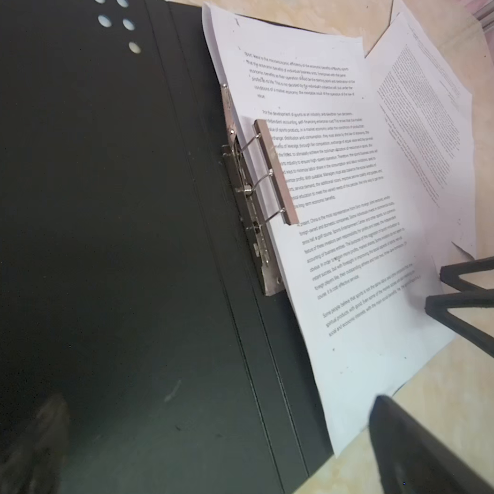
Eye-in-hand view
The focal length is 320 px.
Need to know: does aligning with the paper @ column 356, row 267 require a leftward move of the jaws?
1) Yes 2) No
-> 2
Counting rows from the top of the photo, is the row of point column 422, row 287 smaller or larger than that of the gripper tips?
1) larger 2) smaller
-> 2
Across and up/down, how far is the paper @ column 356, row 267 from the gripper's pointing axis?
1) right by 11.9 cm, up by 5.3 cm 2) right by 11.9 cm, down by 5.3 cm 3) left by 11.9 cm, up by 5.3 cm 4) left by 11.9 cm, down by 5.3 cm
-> 2
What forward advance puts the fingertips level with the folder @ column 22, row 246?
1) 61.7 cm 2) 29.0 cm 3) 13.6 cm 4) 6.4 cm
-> 4
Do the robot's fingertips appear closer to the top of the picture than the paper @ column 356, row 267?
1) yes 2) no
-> 2
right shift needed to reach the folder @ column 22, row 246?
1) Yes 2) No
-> 2
